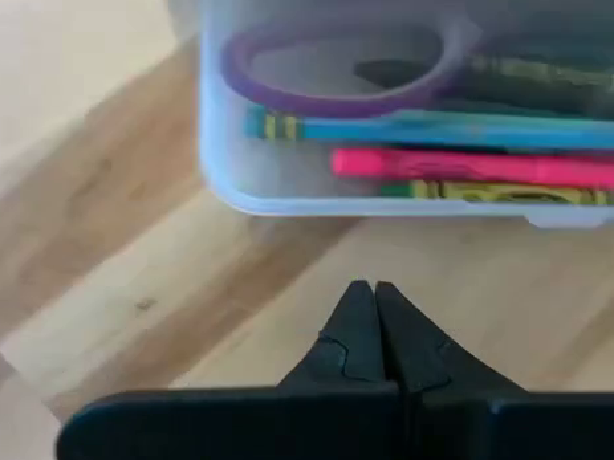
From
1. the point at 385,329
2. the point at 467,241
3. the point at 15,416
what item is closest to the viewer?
the point at 385,329

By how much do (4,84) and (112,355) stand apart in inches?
3.68

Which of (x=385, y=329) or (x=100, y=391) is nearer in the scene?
(x=385, y=329)

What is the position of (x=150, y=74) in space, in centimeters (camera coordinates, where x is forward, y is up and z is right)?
(15.1, 5.3, -5.3)

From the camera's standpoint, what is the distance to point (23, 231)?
0.141 m

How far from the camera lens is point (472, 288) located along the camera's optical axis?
157 mm

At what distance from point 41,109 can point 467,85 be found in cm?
14.1

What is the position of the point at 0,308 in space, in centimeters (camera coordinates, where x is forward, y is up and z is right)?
(13.7, -2.4, -9.3)

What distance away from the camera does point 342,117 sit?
13.2 centimetres

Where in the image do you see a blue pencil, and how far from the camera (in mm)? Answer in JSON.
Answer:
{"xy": [484, 129], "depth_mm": 130}

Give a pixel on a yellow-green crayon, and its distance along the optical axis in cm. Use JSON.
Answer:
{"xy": [497, 192], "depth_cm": 13.4}

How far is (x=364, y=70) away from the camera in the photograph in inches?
5.76

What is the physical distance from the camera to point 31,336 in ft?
0.451

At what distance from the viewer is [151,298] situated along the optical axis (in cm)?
14.3

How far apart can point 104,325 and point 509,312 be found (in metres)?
0.143

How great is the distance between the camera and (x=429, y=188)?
13.4cm

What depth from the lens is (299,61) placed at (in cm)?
14.6
